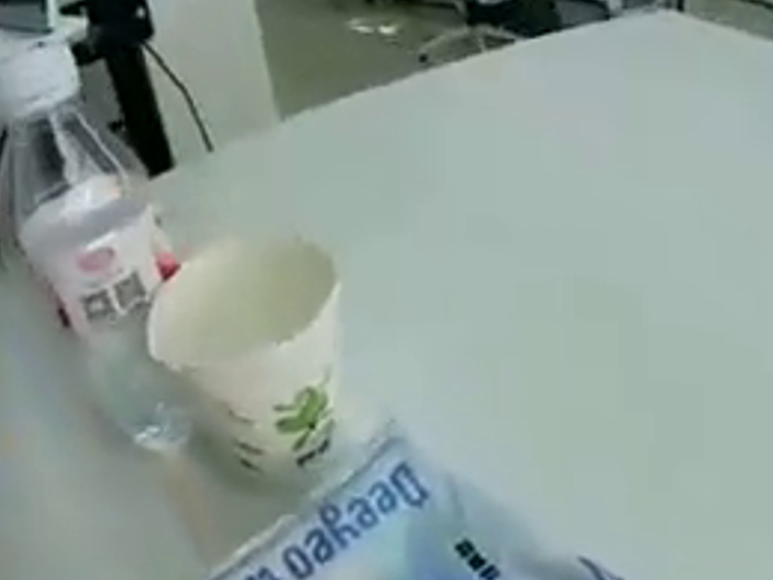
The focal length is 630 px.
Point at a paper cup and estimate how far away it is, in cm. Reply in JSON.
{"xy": [242, 325], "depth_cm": 24.1}
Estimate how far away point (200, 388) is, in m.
0.200
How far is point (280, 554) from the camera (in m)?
0.205
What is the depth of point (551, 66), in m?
0.579
